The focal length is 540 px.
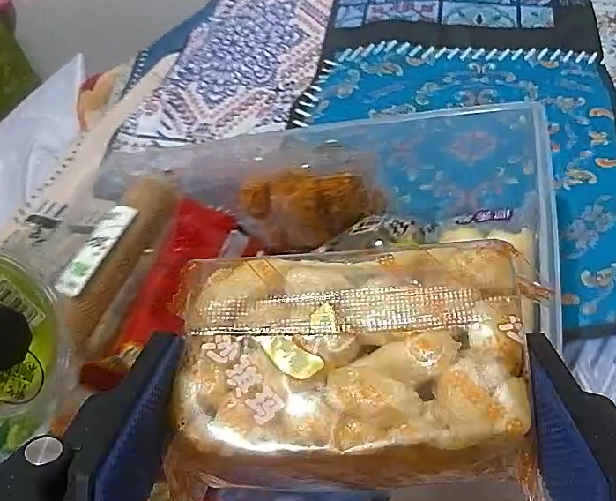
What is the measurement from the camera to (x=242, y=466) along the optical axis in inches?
3.73

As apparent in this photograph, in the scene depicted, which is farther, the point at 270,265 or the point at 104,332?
the point at 104,332

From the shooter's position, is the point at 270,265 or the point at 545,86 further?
the point at 545,86

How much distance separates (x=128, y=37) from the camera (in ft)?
4.835

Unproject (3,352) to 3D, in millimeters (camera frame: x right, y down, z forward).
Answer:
(-90, 31, 141)

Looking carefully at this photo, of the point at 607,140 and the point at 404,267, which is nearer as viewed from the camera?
the point at 404,267

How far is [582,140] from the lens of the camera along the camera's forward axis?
0.283m

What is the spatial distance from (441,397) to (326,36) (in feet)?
1.335

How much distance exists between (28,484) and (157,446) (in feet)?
0.092

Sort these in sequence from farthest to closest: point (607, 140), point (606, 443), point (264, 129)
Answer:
1. point (264, 129)
2. point (607, 140)
3. point (606, 443)

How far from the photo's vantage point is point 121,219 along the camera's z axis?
0.878 ft

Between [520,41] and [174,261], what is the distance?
12.33 inches

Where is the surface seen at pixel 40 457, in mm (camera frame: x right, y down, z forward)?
(-42, 33, 74)

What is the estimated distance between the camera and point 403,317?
10.1 cm

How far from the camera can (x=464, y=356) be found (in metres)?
0.095

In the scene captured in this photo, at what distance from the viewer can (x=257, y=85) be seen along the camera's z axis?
0.445 m

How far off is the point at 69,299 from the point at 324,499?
144 mm

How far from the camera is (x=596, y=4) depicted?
386 mm

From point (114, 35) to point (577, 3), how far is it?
142.1 centimetres

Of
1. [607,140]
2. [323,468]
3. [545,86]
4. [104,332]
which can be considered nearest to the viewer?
[323,468]

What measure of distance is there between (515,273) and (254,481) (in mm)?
66

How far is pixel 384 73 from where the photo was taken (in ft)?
1.296

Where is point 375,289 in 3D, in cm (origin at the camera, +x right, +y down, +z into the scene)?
(1.3, 0.8, 10.5)
